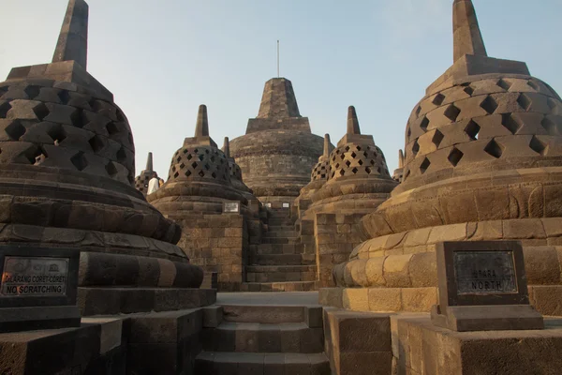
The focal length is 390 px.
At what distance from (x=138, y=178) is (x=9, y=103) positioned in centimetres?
2000

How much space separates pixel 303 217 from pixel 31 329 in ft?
38.2

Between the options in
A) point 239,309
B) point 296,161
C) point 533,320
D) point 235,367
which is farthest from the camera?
point 296,161

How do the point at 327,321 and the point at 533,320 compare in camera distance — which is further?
the point at 327,321

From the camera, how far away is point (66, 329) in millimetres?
2545

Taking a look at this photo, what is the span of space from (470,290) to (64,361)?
2597 millimetres

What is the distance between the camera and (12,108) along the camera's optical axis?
4.66 metres

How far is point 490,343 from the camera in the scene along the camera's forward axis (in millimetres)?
2107

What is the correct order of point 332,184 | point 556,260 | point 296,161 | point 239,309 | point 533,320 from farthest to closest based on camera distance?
point 296,161 → point 332,184 → point 239,309 → point 556,260 → point 533,320

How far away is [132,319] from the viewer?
137 inches

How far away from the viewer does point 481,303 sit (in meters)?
2.52

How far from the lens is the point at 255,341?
4352 mm

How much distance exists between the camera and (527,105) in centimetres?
447

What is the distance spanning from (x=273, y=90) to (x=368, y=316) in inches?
1318

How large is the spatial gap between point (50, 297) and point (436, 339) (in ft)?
8.32

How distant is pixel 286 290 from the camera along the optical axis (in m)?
9.75

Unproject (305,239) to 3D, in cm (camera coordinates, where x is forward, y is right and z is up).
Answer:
(1173, 75, -156)

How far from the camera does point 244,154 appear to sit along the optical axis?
28.3m

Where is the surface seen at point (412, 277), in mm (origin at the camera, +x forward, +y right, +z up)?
(3723, 1256, -853)

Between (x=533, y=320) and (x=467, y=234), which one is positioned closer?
(x=533, y=320)

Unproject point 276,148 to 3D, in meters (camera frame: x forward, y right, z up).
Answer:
(27.77, -0.30, 2.77)

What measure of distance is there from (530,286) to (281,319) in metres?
2.74

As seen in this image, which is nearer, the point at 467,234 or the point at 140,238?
the point at 467,234
